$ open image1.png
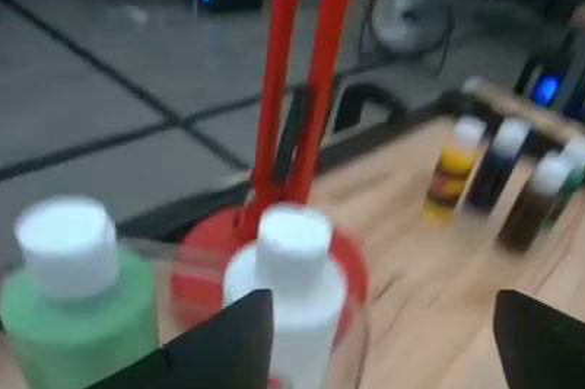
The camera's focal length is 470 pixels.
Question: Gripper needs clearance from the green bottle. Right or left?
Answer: right

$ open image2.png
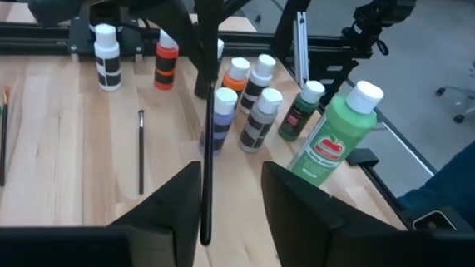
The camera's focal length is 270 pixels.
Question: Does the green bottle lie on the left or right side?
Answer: right

